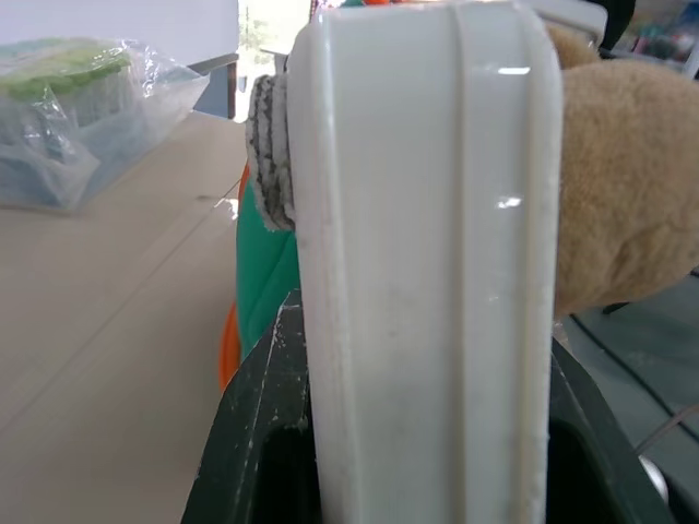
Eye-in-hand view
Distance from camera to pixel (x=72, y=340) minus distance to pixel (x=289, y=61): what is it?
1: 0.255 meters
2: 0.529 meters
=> 1
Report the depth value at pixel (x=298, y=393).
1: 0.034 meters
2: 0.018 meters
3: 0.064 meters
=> 3
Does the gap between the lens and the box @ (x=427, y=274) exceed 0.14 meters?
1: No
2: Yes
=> 1
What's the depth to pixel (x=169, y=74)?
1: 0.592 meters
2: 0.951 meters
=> 1
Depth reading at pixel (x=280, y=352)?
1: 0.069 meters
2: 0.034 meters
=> 1
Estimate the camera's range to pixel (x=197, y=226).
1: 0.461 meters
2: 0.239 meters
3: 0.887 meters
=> 1
